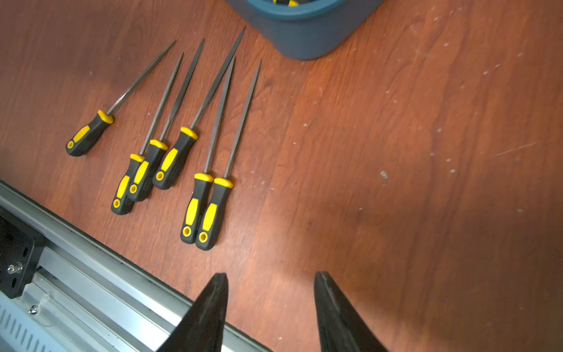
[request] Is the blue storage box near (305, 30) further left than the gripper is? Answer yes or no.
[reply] no
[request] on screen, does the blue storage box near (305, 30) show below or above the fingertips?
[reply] above
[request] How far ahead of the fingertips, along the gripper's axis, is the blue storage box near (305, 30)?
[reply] 10.9cm
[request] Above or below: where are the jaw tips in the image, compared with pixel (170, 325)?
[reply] above
